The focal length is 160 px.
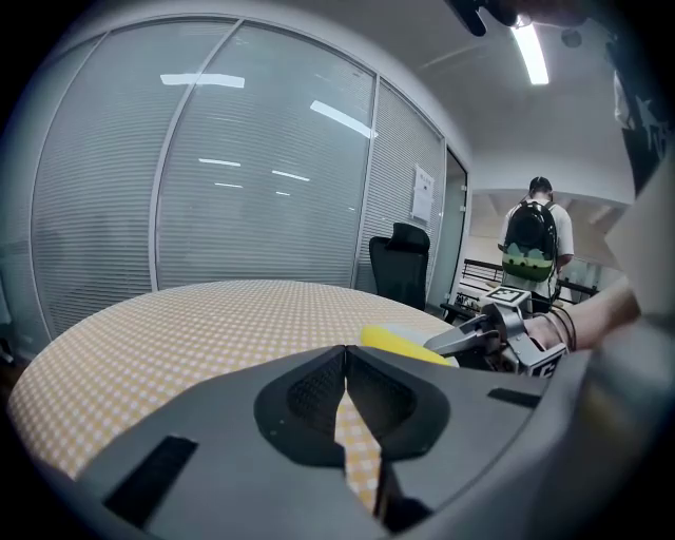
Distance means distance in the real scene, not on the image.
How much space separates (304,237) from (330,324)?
21.69 inches

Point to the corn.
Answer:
[406, 343]

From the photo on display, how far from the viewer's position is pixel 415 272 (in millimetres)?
1003

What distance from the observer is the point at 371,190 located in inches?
37.92

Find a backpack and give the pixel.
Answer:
[532, 244]

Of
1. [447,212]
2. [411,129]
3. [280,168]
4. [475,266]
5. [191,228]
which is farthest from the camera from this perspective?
[475,266]

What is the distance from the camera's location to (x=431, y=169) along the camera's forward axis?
126.5 cm

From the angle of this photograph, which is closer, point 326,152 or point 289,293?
point 289,293

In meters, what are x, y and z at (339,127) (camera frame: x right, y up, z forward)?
(0.004, 0.840, 0.754)

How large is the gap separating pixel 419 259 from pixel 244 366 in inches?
43.18

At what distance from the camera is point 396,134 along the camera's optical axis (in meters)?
0.974

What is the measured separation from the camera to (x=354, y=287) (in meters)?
1.054

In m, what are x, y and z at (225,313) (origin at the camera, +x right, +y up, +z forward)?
(-0.279, -0.109, 0.339)

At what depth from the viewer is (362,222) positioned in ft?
3.181

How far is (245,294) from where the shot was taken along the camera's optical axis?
0.473 meters

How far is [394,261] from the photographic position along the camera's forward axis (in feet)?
3.071

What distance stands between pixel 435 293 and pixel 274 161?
2207 mm

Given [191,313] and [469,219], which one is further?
[469,219]

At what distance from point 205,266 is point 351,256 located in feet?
2.596
